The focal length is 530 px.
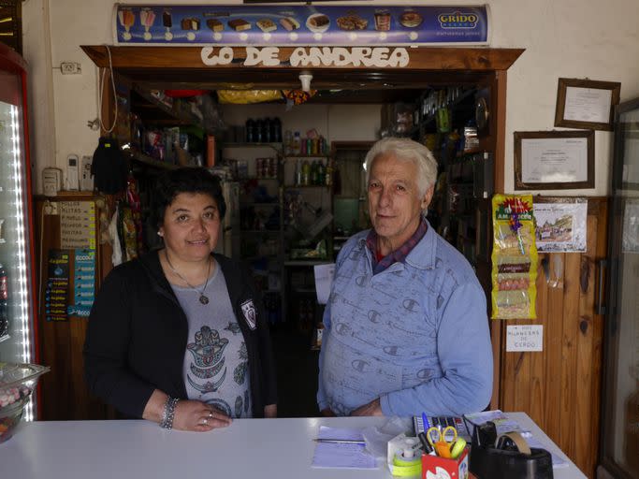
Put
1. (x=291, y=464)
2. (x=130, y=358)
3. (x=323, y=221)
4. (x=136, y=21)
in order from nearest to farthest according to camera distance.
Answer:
(x=291, y=464), (x=130, y=358), (x=136, y=21), (x=323, y=221)

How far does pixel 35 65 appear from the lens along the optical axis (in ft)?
9.24

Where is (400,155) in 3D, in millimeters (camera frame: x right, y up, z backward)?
(291, 300, -1882)

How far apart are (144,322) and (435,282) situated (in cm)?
102

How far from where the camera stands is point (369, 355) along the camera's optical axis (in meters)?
1.83

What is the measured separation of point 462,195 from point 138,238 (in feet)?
7.40

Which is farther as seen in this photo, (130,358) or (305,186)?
(305,186)

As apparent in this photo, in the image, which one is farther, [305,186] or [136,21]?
[305,186]

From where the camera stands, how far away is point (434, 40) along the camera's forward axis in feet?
9.10

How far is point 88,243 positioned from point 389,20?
6.57 feet

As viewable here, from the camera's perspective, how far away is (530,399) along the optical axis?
299cm

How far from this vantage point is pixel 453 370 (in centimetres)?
170

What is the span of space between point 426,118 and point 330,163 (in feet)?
8.20

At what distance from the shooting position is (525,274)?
2.91 m

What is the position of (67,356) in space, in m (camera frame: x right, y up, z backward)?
(-1.39, -0.65, -2.91)

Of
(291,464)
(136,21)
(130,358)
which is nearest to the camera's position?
(291,464)

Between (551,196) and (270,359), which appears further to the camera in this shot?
(551,196)

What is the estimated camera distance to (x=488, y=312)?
2968mm

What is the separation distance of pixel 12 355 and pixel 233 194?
12.4ft

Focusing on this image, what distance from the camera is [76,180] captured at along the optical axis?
113 inches

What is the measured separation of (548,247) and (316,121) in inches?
207

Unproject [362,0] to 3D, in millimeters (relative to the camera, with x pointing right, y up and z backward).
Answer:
(228, 1265, -2782)

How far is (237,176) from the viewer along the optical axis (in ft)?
23.6
